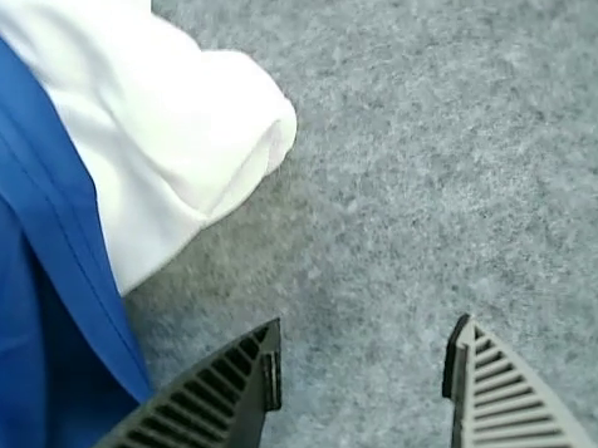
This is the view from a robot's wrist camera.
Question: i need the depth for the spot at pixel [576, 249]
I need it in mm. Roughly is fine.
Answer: Maybe 162 millimetres.

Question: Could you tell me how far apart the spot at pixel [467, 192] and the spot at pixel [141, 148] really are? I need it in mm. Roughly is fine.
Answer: ~98 millimetres

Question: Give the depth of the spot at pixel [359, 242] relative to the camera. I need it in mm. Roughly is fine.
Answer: It's about 178 millimetres away.

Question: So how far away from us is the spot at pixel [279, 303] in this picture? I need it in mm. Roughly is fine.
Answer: Looks like 179 millimetres.

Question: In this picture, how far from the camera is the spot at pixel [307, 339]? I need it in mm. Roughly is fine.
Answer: It's 173 millimetres away.

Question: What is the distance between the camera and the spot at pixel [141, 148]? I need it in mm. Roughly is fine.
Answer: I'd say 162 millimetres.

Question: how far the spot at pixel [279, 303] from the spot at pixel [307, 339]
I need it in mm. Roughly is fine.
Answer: Just about 15 millimetres.

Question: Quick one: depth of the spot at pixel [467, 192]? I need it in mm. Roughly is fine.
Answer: It's roughly 175 millimetres from the lens.

